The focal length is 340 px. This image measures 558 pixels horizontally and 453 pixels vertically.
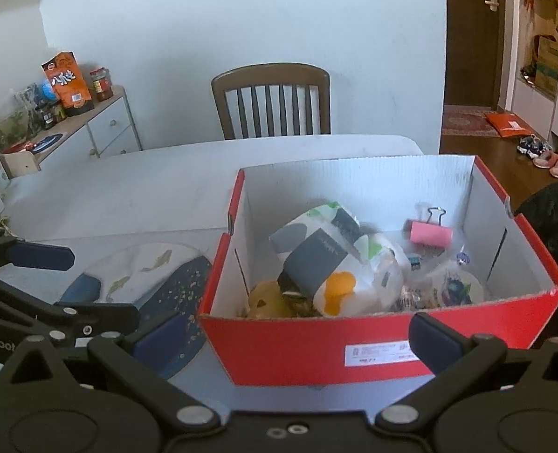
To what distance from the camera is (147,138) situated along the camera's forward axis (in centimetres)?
145.5

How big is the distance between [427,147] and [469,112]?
5.608 ft

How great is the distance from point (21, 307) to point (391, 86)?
1.355m

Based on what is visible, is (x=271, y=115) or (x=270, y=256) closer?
(x=270, y=256)

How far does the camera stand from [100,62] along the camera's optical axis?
1226 millimetres

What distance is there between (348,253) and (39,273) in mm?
501

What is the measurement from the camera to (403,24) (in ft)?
3.477

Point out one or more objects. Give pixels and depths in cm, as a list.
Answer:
- red cardboard box (306, 345): 24.1 cm
- patterned paper pack (330, 256): 27.4 cm
- pink binder clip (431, 234): 38.6 cm

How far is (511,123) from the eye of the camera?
7.450 ft

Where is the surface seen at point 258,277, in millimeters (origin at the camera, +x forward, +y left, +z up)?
(405, 25, -59)

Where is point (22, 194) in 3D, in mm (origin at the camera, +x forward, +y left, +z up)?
(738, 684, 89)

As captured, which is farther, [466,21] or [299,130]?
[466,21]

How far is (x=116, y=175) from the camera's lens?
2.288ft

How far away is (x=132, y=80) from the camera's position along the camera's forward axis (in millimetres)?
1280

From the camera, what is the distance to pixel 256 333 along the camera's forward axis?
23.5 centimetres

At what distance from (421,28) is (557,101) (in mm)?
1586

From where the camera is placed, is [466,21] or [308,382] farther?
[466,21]

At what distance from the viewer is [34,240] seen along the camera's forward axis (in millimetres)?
554
